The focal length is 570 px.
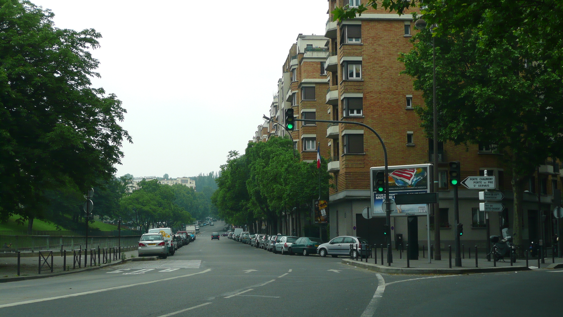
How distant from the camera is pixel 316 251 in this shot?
40156 millimetres

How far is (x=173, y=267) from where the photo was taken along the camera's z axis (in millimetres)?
25500

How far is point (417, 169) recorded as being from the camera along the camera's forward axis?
27547 millimetres

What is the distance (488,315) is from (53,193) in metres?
77.0

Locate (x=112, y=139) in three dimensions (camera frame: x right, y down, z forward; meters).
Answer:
(-7.51, -0.85, 25.33)

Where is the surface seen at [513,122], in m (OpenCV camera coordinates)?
(12.35, -1.94, 30.36)

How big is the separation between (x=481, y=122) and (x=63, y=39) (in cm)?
2256

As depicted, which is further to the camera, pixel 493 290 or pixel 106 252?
pixel 106 252

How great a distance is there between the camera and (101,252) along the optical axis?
46531 mm

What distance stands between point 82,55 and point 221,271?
11.8m

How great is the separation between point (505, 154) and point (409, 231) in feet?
36.2

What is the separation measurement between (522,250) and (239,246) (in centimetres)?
4071

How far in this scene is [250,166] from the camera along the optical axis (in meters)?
69.7

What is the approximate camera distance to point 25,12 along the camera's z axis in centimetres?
2380

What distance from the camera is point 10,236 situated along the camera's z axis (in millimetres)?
39844

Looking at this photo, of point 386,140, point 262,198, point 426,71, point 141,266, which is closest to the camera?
point 141,266

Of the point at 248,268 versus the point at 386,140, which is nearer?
the point at 248,268

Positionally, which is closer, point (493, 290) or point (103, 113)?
point (493, 290)

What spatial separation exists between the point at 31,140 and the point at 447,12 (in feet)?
57.3

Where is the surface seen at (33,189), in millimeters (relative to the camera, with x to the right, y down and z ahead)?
(-11004, 1369, 25312)

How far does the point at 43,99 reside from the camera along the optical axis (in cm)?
2377

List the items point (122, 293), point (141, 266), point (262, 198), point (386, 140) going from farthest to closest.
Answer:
point (262, 198)
point (386, 140)
point (141, 266)
point (122, 293)

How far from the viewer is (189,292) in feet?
44.3
